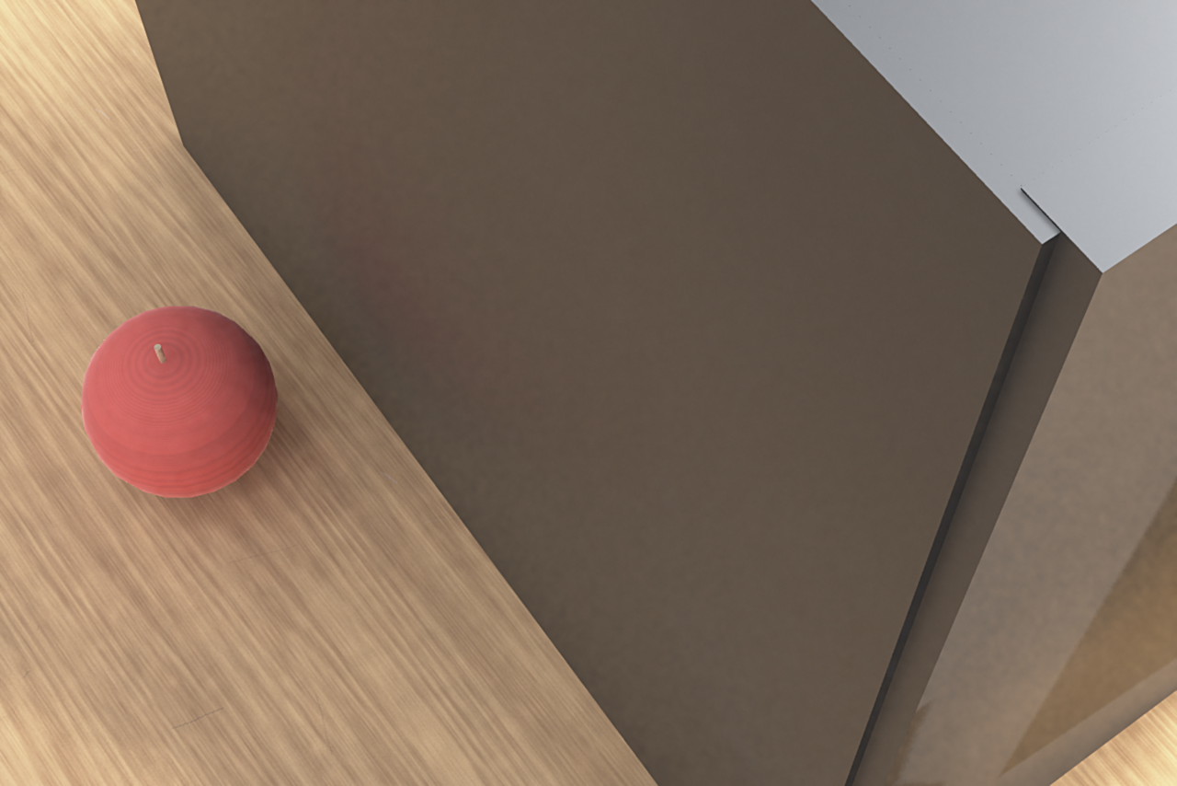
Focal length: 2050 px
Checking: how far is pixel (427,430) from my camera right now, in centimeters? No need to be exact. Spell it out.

seventy-five centimetres

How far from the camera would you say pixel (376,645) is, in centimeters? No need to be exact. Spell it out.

seventy-seven centimetres

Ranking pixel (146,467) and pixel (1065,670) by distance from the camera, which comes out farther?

pixel (146,467)

